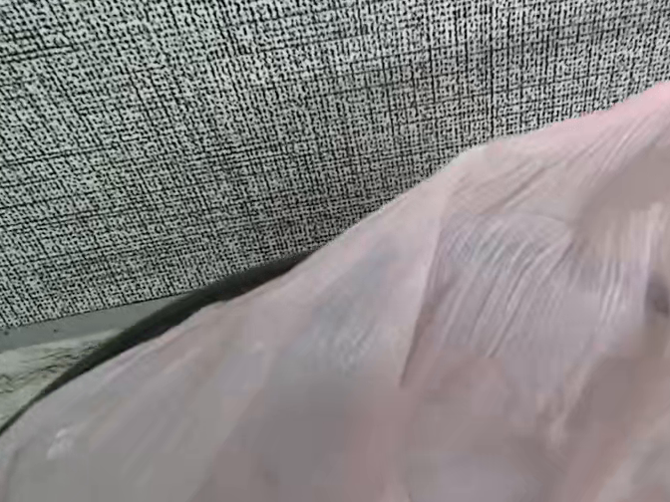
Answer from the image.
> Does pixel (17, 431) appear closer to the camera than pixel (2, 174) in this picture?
Yes.
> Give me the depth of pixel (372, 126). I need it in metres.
0.433 metres or so.
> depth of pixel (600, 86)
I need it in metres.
Maybe 0.423 metres.
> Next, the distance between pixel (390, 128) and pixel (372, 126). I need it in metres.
Around 0.012 metres, point to point.
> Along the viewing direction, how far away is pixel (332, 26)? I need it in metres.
Around 0.381 metres.
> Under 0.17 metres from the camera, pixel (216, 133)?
No.
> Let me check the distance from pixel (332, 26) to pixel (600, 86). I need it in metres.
0.181 metres or so.
